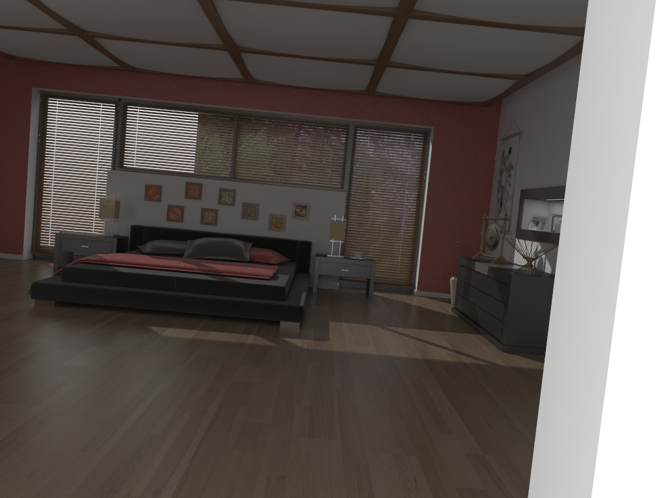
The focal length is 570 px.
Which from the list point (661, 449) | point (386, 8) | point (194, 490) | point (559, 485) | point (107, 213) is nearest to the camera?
point (661, 449)

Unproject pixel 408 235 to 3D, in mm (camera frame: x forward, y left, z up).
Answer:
(7331, -980, 169)

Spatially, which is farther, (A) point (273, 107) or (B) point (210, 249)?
(A) point (273, 107)

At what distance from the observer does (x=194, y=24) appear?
15.2 ft

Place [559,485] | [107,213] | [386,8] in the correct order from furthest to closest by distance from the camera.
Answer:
[107,213]
[386,8]
[559,485]

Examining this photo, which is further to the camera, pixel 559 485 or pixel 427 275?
pixel 427 275

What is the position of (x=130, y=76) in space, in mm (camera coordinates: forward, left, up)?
(6954, 2435, 2082)

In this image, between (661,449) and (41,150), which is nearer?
(661,449)

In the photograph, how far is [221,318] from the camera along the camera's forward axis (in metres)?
4.77

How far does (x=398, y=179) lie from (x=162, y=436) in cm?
540

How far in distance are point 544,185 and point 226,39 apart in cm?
321

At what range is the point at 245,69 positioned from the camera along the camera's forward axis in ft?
20.0

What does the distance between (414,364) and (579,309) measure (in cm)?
310

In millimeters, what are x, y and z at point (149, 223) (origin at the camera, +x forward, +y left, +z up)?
(6986, 2218, 311)

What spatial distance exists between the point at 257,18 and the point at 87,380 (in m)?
2.85

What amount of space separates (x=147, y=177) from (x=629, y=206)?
6783 millimetres

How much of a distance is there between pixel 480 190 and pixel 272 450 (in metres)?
5.47

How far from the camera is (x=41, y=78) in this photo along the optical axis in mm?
6936

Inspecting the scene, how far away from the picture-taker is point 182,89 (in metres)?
6.98

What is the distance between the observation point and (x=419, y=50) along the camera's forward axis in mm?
4717

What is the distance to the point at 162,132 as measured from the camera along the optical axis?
724 centimetres

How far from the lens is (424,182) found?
7318 mm

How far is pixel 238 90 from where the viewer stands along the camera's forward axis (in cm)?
699
